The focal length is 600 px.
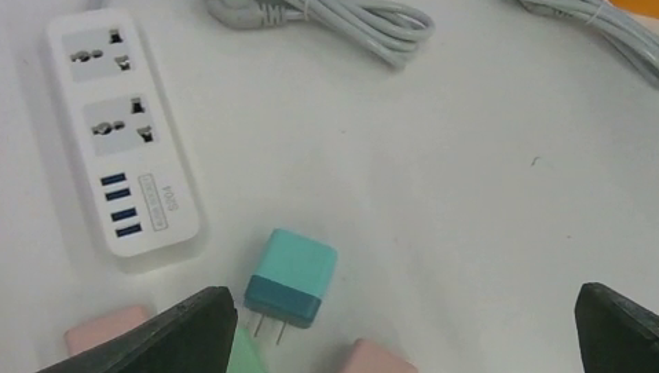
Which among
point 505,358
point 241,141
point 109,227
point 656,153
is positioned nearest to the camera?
point 109,227

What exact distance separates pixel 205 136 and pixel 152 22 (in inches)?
3.66

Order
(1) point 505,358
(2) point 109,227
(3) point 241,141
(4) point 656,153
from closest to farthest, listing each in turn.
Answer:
(2) point 109,227
(1) point 505,358
(3) point 241,141
(4) point 656,153

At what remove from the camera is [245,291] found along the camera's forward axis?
35.6cm

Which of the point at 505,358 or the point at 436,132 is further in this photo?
the point at 436,132

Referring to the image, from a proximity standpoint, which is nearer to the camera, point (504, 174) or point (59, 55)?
point (59, 55)

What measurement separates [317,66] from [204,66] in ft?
0.247

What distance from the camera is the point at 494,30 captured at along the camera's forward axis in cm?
46.3

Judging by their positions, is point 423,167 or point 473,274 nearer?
point 473,274

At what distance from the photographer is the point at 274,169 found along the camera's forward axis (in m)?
0.390

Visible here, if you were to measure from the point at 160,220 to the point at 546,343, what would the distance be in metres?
0.245

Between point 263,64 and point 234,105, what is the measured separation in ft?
0.127

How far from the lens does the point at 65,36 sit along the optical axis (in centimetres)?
37.6

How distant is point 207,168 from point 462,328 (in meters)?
0.188

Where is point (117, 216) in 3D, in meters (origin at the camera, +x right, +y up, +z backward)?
(-0.111, -0.017, -0.333)

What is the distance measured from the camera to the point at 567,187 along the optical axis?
1.352 ft

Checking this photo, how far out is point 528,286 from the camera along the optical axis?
377mm

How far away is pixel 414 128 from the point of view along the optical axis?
0.417 m

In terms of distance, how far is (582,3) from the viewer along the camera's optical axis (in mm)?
448

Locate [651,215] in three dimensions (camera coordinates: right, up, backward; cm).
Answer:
(23.9, -2.1, -41.2)

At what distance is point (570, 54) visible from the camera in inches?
18.29

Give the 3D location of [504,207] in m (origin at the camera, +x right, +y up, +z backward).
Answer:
(0.121, -0.014, -0.399)

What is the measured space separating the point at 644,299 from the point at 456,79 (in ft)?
0.682
